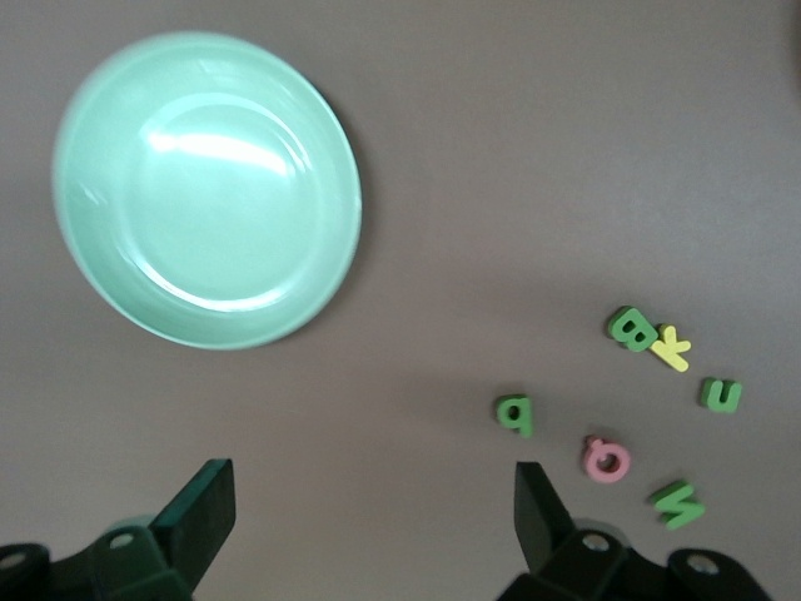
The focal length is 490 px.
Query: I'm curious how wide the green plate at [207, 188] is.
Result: 200 mm
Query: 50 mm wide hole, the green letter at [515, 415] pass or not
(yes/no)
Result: Yes
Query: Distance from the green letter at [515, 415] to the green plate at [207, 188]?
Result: 279 mm
